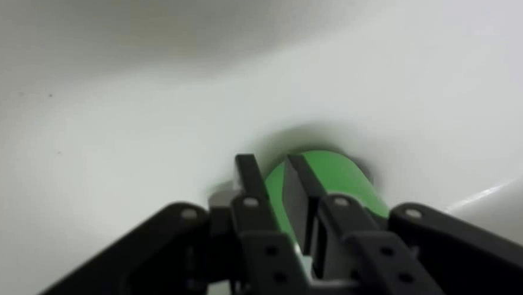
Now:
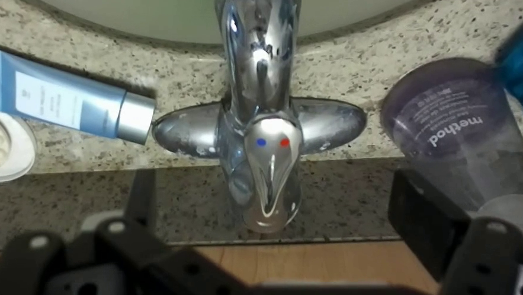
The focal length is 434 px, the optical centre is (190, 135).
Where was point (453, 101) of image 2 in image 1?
out of view
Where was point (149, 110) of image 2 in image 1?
out of view
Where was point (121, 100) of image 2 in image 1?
out of view
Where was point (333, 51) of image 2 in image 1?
out of view
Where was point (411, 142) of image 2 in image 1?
out of view
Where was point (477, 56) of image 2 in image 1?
out of view
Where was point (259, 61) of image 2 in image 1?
out of view
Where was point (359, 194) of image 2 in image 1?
out of view
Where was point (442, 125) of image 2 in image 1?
out of view
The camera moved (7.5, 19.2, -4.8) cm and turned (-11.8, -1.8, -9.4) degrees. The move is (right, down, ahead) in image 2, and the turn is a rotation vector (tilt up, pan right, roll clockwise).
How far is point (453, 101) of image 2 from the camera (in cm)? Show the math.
Match in image 1: out of view, so can't triangulate
Depth by eye ≈ 27.1 cm
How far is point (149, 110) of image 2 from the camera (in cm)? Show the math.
Match in image 1: out of view, so can't triangulate
Depth by eye ≈ 30.8 cm
